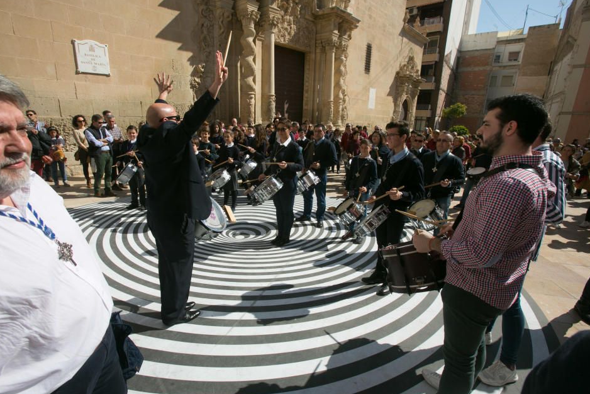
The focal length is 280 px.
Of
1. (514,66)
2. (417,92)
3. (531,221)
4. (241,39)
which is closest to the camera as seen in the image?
(531,221)

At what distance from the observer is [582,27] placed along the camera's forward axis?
22559 mm

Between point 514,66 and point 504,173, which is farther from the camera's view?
point 514,66

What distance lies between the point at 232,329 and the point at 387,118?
21952mm

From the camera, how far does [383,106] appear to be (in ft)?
69.5

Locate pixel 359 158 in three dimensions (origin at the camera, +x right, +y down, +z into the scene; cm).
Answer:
(125, -76, 558)

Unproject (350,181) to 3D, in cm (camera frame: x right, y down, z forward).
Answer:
(111, -31, 573)

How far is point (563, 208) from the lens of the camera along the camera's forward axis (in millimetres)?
2621

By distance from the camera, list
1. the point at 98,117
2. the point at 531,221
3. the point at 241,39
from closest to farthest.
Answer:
the point at 531,221
the point at 98,117
the point at 241,39

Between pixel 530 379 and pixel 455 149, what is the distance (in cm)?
788

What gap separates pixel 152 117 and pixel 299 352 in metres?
2.54

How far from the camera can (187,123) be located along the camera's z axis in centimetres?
235

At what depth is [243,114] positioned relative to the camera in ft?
37.7

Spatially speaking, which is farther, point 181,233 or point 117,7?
point 117,7

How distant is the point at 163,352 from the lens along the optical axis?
2558 mm

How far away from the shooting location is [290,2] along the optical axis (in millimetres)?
12921

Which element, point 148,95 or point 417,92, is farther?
point 417,92

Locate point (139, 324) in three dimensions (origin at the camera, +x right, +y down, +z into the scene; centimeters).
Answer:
(-160, 131, 290)

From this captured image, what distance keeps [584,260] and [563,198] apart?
11.3 ft

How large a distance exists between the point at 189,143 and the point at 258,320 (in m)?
1.95

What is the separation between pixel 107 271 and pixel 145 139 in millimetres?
2320

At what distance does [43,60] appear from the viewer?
7.11m

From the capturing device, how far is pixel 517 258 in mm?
1698
